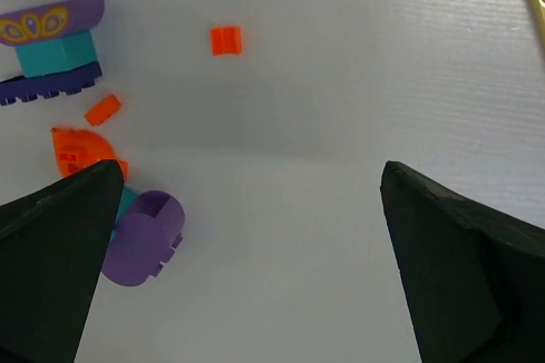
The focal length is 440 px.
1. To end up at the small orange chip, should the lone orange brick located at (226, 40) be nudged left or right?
left
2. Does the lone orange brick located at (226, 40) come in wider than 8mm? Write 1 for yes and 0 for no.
1
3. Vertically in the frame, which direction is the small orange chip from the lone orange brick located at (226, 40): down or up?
down
